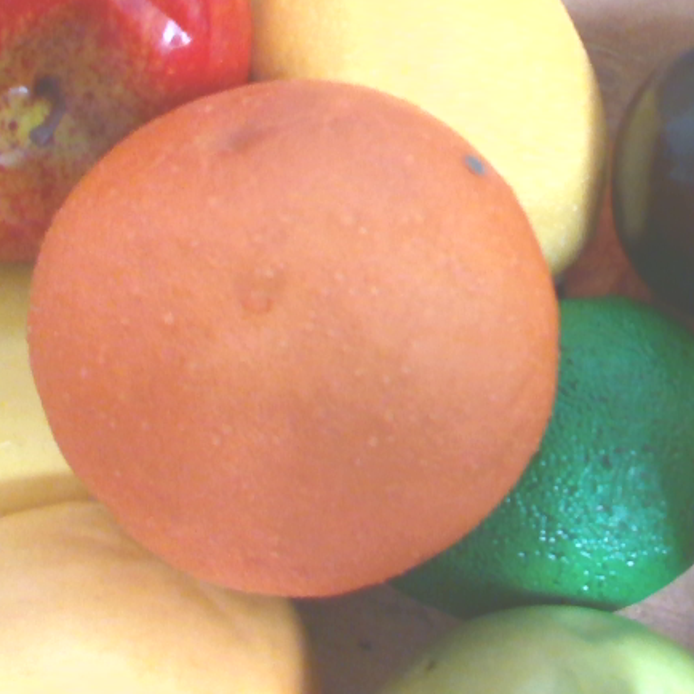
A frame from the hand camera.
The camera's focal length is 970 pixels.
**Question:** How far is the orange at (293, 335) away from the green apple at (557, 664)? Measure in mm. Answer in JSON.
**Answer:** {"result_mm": 72}

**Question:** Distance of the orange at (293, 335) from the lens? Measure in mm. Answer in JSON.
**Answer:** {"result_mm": 115}

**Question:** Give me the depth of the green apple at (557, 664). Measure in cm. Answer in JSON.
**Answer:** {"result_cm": 15.1}

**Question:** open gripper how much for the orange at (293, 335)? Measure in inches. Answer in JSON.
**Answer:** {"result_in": 2.6}

